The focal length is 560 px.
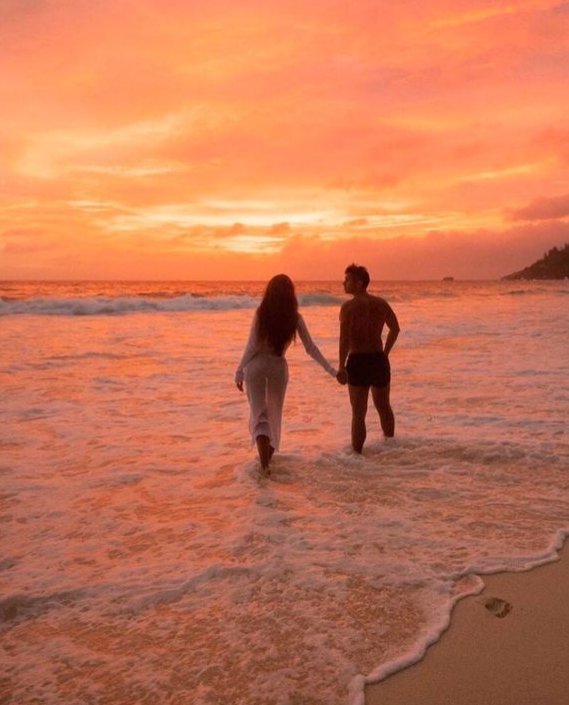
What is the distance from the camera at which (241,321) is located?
1084 inches

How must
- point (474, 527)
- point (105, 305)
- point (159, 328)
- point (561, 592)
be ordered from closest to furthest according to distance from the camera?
point (561, 592)
point (474, 527)
point (159, 328)
point (105, 305)

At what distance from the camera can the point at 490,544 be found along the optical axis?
4.14 metres

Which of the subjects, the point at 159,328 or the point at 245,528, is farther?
the point at 159,328

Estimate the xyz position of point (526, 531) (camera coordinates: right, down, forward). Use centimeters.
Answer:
(185, 136, 430)

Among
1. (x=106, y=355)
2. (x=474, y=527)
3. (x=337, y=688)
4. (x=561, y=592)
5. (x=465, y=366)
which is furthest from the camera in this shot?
(x=106, y=355)

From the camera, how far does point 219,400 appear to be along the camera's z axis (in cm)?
964

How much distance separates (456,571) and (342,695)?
1383 mm

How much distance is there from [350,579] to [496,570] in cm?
97

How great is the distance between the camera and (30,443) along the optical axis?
7125 millimetres

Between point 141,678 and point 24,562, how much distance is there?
65.9 inches

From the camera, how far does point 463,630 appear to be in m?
3.16

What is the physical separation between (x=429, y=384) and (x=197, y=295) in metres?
38.2

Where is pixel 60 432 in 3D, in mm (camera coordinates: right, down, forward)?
(-2931, 1035, 7615)

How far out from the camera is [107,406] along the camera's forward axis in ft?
30.0

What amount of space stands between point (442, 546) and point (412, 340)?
47.6 feet

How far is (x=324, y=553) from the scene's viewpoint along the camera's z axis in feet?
13.4

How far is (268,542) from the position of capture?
430 centimetres

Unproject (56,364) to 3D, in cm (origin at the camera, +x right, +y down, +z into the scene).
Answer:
(-530, 25, 1347)

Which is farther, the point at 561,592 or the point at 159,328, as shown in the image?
the point at 159,328

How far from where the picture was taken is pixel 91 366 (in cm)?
1330

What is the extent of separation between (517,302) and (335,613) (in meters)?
40.7
